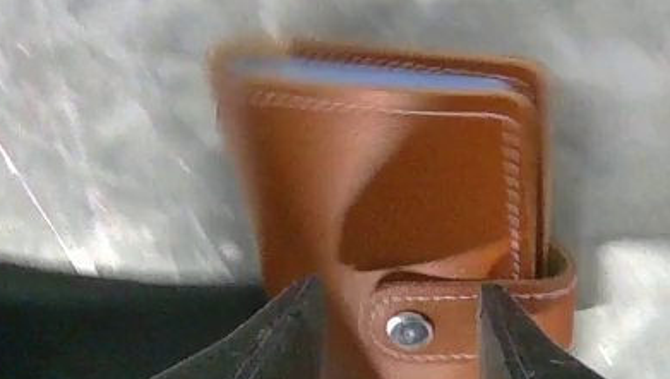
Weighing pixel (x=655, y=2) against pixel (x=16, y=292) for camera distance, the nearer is pixel (x=655, y=2).
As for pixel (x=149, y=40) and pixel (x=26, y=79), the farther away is pixel (x=26, y=79).
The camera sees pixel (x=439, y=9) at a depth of 142 mm.
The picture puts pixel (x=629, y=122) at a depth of 132 mm.
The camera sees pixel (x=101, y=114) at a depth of 221 mm.
